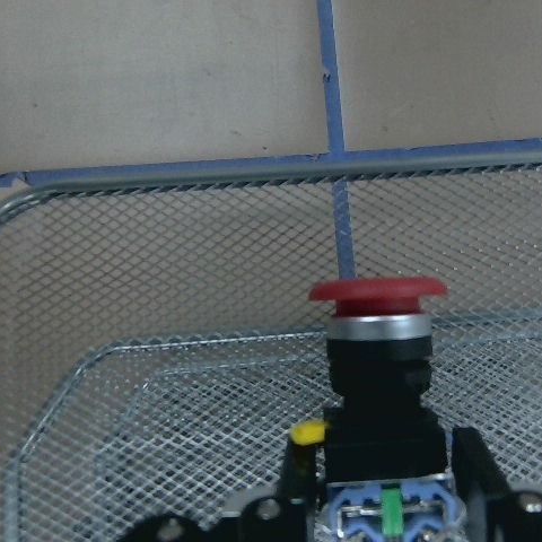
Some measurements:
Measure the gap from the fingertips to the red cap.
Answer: About 52 millimeters
